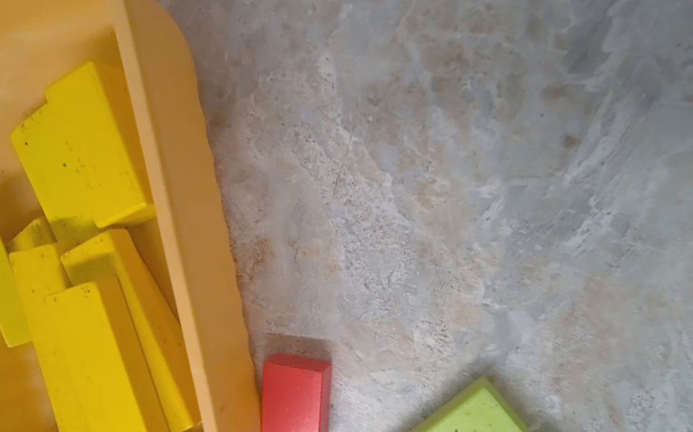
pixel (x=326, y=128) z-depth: 215 millimetres
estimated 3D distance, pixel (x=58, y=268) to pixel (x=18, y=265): 24 millimetres
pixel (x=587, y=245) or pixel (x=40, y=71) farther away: pixel (x=40, y=71)
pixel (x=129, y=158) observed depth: 204 millimetres
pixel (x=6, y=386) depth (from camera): 245 millimetres
